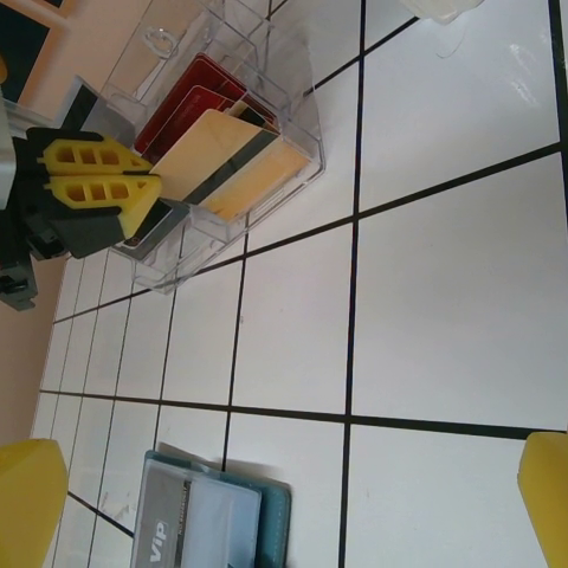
Operator: Is the grey card seen at [192, 515] within reach for the gripper fingertips if they can only go 40 centimetres in a straight line? Answer yes or no.
Robot: Yes
Operator: Is the end effector offset to the left relative to the tan-gold card seen at [223, 161]? Answer yes or no.
Robot: No
Operator: Which way does the grey card seen at [192, 515] have to go in the picture to reach the tan-gold card seen at [223, 161]? Up or down?
Robot: up
